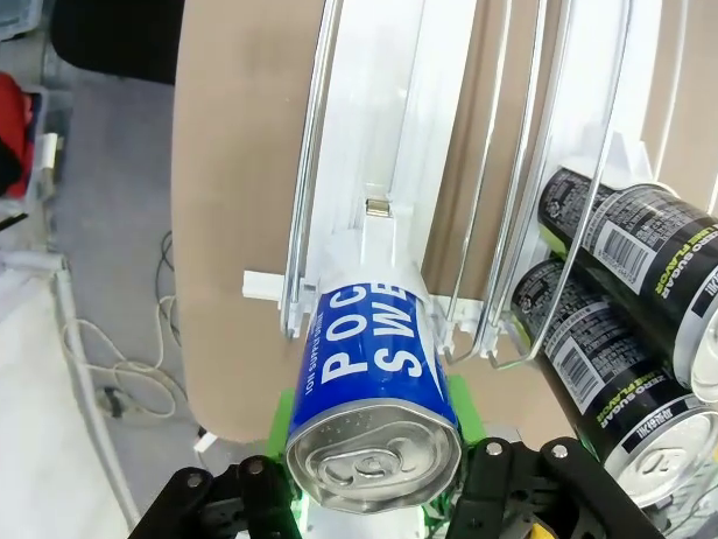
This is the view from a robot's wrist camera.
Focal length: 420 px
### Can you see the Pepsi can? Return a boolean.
False

